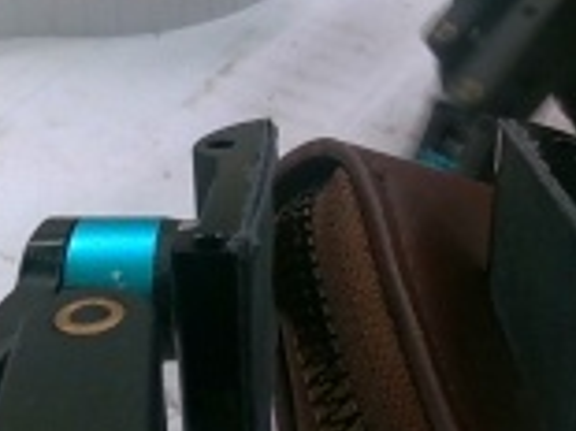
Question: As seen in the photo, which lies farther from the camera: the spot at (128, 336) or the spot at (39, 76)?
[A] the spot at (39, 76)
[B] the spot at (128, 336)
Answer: [A] the spot at (39, 76)

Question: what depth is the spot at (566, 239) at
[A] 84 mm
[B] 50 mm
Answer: [A] 84 mm

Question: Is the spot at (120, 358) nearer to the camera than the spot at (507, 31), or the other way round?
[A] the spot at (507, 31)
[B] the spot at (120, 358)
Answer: [B] the spot at (120, 358)

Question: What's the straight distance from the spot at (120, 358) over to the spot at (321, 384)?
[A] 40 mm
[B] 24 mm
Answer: [A] 40 mm

